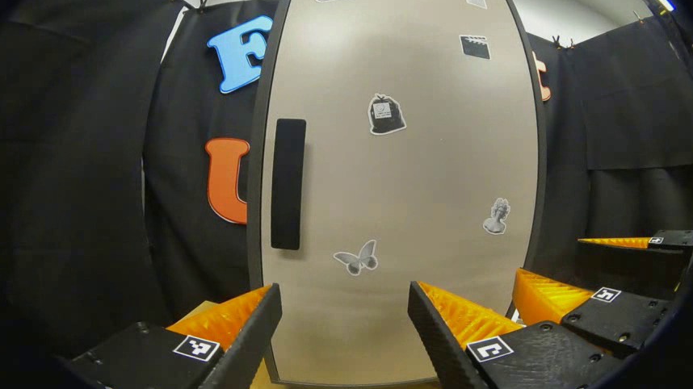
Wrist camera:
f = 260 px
the butterfly sticker seen at (354, 261) camera range:
27.0 centimetres
depth of the shut cabinet door seen at (395, 179):
26.5 centimetres
farther from camera (the spot at (233, 244) vs the spot at (287, 105)):
The spot at (233, 244)
which farther the spot at (180, 186) vs the spot at (473, 69):
The spot at (180, 186)
sensor-to-spot at (502, 329) distance:
8.2 centimetres
the spot at (147, 175) depth estimate:
69.8 centimetres
the spot at (466, 26) distance to camera:
25.0 centimetres
